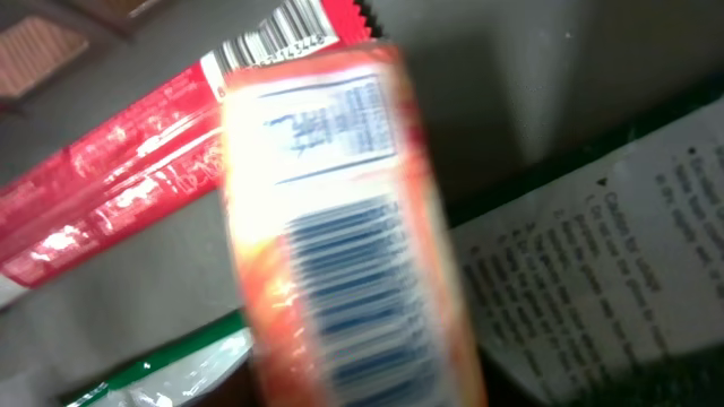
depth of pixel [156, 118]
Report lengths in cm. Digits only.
9.5
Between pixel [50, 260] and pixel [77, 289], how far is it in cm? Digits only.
1.2
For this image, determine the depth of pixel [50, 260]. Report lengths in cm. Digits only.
10.6
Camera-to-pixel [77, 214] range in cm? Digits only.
10.2
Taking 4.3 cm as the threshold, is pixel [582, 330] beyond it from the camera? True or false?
True.
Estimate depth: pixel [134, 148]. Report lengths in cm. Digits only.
9.7
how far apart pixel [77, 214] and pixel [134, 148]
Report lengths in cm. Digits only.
2.6
